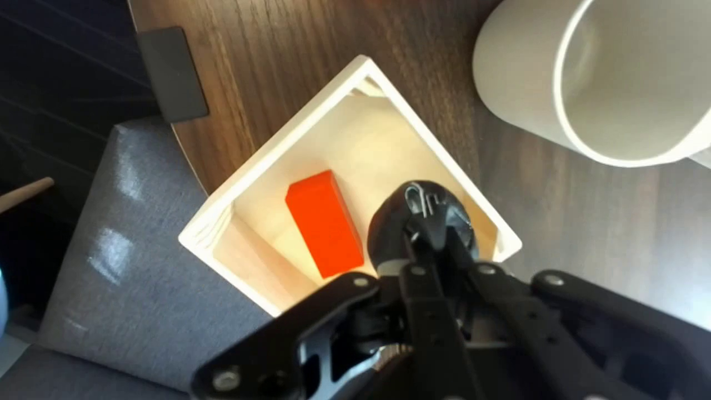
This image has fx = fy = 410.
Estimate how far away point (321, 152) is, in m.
0.256
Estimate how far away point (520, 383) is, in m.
0.085
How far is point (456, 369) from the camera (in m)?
0.078
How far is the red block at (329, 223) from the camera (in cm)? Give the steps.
Real size ~ 3.2 cm
Edges: (301, 235), (349, 215)
Size in pixels = sqrt((349 - 301)**2 + (235 - 215)**2) = 52 px
Distance = focal length * real size / size in pixels = 410 * 3.2 / 52 = 25.2 cm
